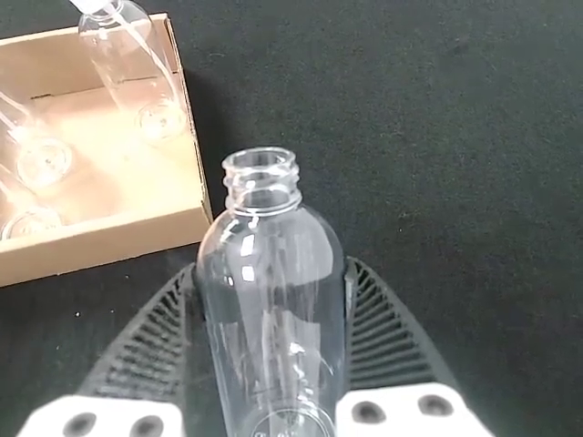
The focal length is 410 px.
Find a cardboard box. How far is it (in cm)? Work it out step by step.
Pixel: (132, 199)
Opposite edges: (65, 29), (107, 262)
Size in the image = sqrt((107 - 65)^2 + (262 - 29)^2) = 237 px
Real size ≈ 16.5 cm
Depth = focal length * real size / size in the image = 410 * 16.5 / 237 = 28.5 cm
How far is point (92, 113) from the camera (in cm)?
31.4
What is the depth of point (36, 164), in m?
0.295
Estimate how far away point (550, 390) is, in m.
0.231
